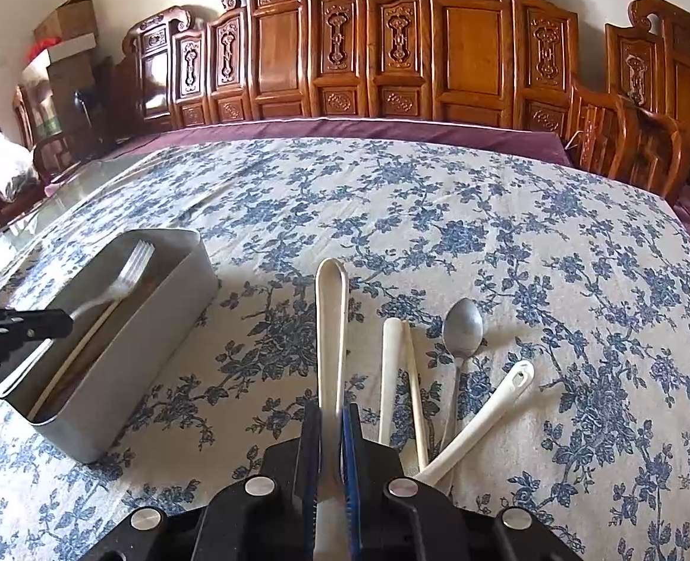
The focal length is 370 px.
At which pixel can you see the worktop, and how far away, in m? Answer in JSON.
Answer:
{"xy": [600, 293], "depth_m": 0.273}

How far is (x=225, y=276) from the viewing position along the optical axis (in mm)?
331

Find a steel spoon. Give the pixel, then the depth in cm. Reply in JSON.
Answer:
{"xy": [462, 329], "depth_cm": 24.3}

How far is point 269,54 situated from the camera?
120.4 cm

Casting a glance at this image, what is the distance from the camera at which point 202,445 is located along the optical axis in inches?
7.79

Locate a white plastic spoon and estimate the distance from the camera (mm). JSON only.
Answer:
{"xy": [333, 329], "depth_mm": 139}

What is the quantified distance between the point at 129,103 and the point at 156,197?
5.055 ft

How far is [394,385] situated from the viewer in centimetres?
22.3

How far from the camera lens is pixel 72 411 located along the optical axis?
0.539 feet

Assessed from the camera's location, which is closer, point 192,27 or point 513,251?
point 513,251

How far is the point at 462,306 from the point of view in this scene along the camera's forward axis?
25.1cm

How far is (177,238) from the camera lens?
0.310 m

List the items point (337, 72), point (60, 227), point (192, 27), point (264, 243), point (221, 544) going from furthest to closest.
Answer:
point (192, 27) → point (337, 72) → point (60, 227) → point (264, 243) → point (221, 544)

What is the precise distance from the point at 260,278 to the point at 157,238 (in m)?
0.112

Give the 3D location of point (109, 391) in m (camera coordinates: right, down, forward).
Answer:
(-0.154, 0.068, 0.195)

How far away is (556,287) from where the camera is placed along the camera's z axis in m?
0.284

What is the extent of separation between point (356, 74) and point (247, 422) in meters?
1.228

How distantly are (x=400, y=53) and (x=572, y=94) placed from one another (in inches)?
22.12

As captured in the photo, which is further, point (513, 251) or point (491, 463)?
point (513, 251)

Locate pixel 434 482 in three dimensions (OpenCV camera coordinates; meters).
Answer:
(0.047, 0.103, 0.164)
